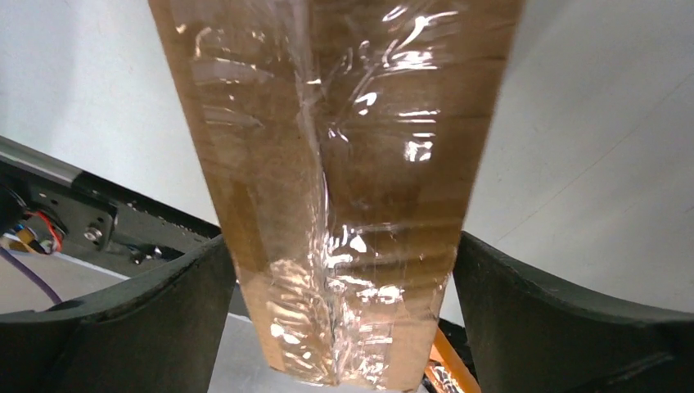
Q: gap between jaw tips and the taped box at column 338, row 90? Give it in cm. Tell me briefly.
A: Around 7.8 cm to the taped box at column 338, row 90.
